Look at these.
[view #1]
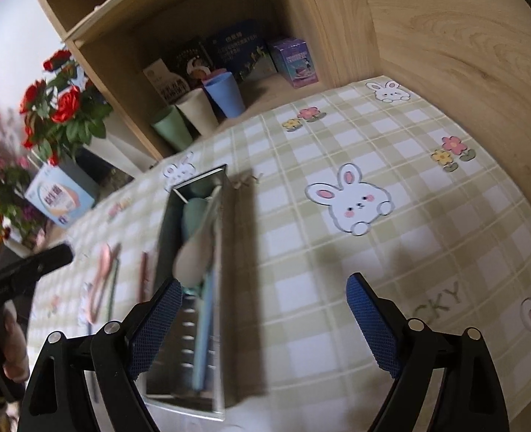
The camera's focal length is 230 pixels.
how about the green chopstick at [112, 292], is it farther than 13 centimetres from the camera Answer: yes
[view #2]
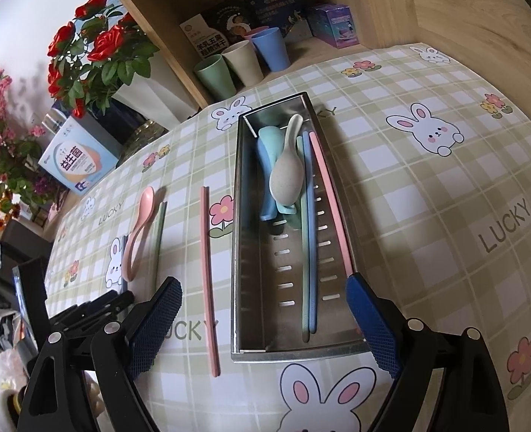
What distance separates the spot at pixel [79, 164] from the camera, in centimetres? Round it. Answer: 56
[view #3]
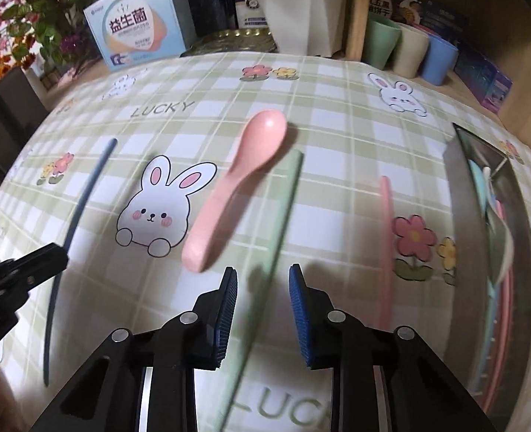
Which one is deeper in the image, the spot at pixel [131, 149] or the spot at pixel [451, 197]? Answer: spot at pixel [131, 149]
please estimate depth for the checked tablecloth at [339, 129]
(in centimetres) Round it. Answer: 21
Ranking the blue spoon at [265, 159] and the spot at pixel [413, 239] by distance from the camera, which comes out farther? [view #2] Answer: blue spoon at [265, 159]
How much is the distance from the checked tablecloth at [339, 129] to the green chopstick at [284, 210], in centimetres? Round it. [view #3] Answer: 11
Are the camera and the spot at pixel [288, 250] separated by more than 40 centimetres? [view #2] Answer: no
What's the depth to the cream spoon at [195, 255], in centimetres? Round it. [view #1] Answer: 24
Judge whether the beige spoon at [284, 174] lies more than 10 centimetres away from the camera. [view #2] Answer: yes
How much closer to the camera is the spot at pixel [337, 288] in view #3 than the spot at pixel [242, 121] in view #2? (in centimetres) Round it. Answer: 15
